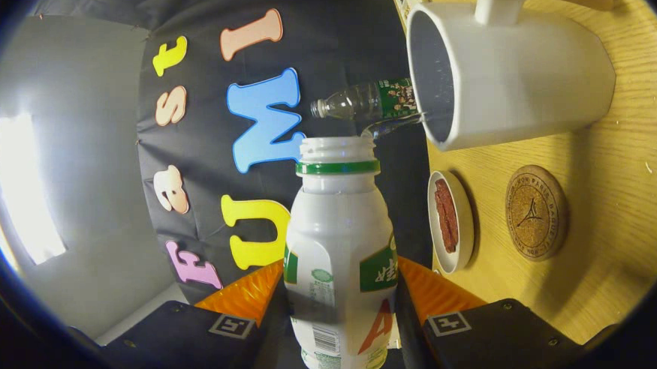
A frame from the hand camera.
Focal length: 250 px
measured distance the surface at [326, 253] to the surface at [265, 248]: 84.5 cm
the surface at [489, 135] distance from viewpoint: 7.8 cm
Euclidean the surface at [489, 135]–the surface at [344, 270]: 8.4 cm
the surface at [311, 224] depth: 9.8 cm
